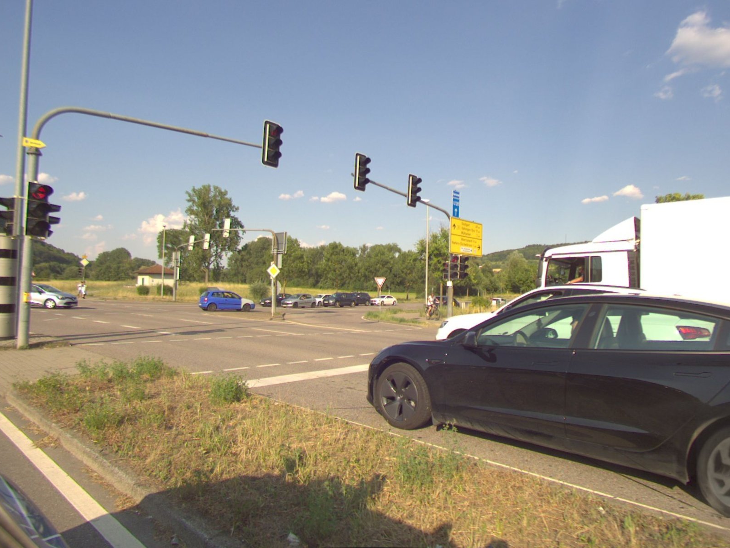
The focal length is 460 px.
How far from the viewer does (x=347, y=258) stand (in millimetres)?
70028

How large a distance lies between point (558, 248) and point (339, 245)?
6034cm

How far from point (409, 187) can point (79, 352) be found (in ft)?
43.3

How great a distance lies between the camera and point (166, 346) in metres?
11.6

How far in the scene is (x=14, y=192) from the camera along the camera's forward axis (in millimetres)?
11244

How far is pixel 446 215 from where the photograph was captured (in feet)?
71.8

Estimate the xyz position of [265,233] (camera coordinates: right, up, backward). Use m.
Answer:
(-6.72, 2.70, -31.05)

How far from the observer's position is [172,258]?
48047 millimetres

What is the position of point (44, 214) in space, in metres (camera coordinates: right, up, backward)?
(-6.83, 1.22, -9.86)

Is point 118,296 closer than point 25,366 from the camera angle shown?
No

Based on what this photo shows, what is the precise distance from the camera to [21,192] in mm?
11415

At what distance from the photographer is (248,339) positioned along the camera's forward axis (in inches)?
559

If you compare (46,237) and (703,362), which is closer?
(703,362)

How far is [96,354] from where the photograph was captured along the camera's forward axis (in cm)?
961

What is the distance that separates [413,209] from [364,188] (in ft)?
9.86

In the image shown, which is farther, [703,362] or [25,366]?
[25,366]

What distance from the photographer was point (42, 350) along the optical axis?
994 centimetres

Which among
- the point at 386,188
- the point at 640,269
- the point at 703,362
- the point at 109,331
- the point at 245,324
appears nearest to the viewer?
the point at 703,362

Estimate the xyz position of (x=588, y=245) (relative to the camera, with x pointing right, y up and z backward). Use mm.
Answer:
(5069, 630, -10207)

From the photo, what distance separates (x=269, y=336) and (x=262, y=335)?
1.29ft

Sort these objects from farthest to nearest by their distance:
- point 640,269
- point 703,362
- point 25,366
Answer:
1. point 640,269
2. point 25,366
3. point 703,362

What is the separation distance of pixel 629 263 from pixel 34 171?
507 inches

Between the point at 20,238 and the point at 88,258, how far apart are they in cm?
4448
